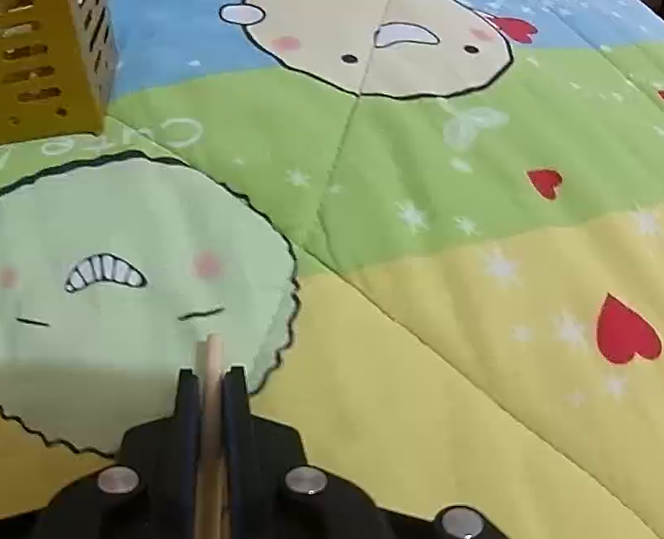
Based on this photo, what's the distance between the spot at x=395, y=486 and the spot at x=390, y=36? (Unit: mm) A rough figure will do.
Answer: Estimated: 210 mm.
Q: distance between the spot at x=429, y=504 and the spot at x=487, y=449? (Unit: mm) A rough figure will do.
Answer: approx 22 mm
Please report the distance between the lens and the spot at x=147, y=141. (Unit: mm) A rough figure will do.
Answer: 186 mm.
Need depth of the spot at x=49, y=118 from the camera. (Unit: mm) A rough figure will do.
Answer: About 183 mm.
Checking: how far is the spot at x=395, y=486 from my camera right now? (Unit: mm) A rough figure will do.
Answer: Looks like 119 mm.
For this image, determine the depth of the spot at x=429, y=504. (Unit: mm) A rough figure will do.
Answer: Its depth is about 117 mm.
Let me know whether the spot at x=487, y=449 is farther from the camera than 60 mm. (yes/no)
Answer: Yes.
